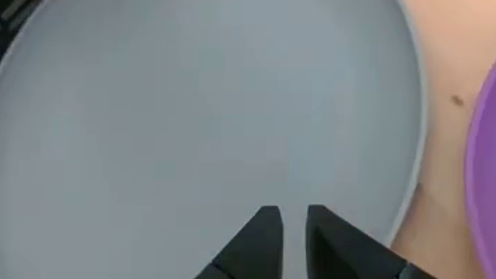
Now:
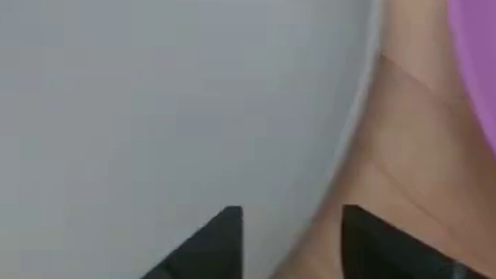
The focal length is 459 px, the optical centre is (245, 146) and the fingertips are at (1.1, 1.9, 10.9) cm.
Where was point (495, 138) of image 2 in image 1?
[486, 256]
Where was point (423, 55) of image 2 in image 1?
[447, 192]
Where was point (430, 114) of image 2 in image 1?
[448, 235]
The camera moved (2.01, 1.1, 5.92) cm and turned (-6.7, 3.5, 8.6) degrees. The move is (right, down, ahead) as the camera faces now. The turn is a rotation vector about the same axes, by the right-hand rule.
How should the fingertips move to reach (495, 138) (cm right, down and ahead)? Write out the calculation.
In image 1: (486, 256)
Lens distortion: small, but there's too little parallax to triangulate reliably
Estimated depth ≈ 10.9 cm
Right of the camera = (x − centre x) × depth / focal length = (495 − 245) × 10.9 / 459 = 5.9 cm
Down from the camera = (y − centre y) × depth / focal length = (138 − 146) × 10.9 / 459 = -0.2 cm
From the fingertips = (right, down, depth) − fingertips = (5.9, -0.2, 10.9) − (1.1, 1.9, 10.9) = (4.8, -2.1, 0.0) cm
Between the fingers? no
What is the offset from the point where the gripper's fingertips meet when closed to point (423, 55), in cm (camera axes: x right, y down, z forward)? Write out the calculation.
In image 1: (447, 192)
Lens distortion: small
With the camera's turn undone = (447, 192) rotated by (6.7, -3.5, -8.6) degrees = (415, 110)
Shift in y = 110 − 55 = 55 px
Pixels from centre = 110 − 146 = -36 px
Depth = (focal length × move down − pixels from centre × move ahead) / shift = (459 × 1.1 − (-36) × 5.92) / 55 = (504.9 − (-213.12)) / 55 = 718.02 / 55 = 13.1 cm
Right of the camera = (x − centre x) × depth / focal length = (423 − 245) × 13.1 / 459 = 5.1 cm
Down from the camera = (y − centre y) × depth / focal length = (55 − 146) × 13.1 / 459 = -2.6 cm
From the fingertips = (right, down, depth) − fingertips = (5.1, -2.6, 13.1) − (1.1, 1.9, 10.9) = (4.0, -4.5, 2.2) cm
Between the fingers? no
